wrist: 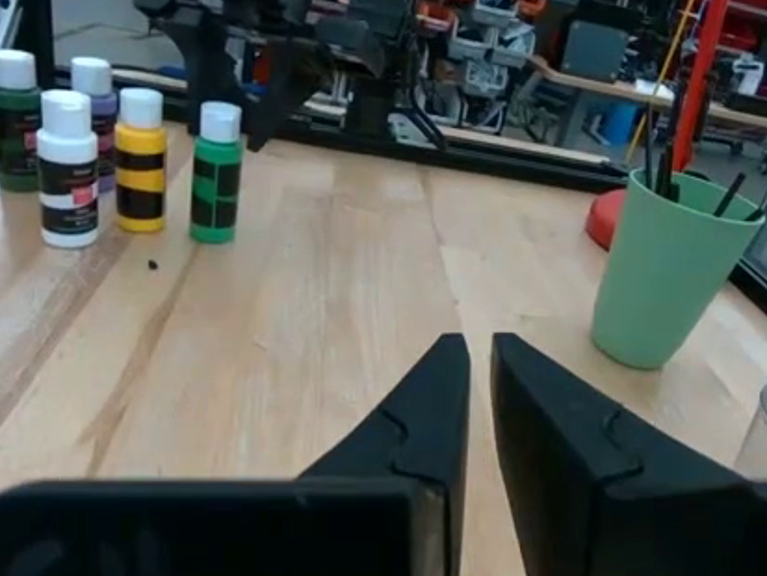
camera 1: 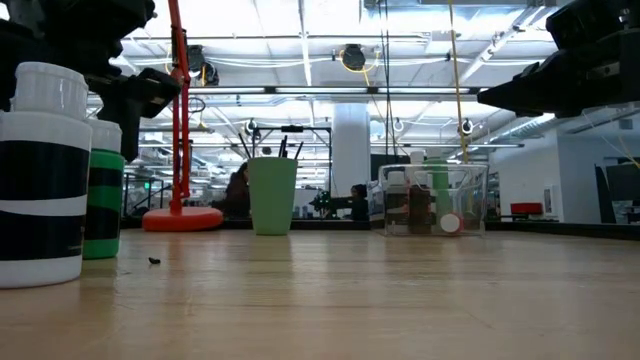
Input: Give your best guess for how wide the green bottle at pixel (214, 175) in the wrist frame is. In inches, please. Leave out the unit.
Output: 1.2
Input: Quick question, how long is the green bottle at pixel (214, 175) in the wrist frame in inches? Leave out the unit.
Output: 4.1
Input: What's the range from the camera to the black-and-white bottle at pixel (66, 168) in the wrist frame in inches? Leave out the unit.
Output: 14.7
